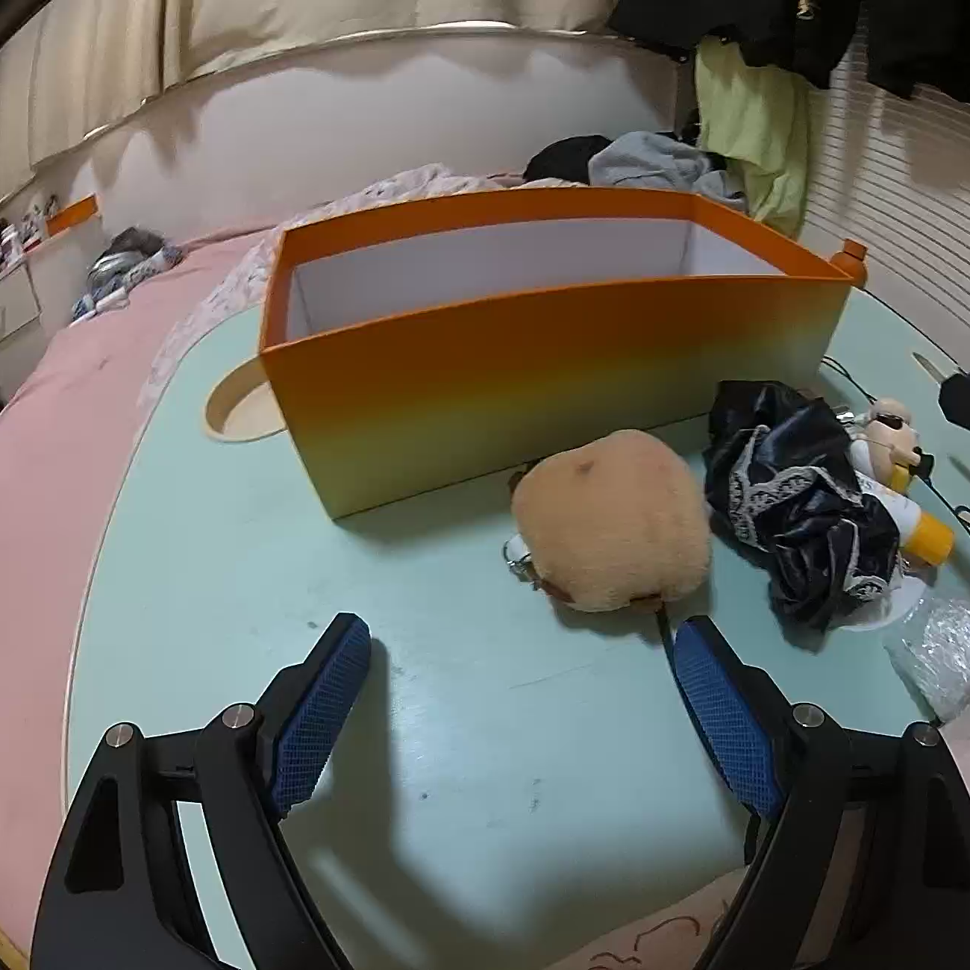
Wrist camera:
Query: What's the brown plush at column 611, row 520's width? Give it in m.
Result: The estimated width of the brown plush at column 611, row 520 is 0.05 meters.
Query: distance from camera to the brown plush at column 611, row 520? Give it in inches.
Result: The estimated depth of the brown plush at column 611, row 520 from the camera is 4 inches.
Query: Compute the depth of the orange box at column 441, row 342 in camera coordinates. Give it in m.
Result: The camera sees the orange box at column 441, row 342 at a depth of 0.11 meters.
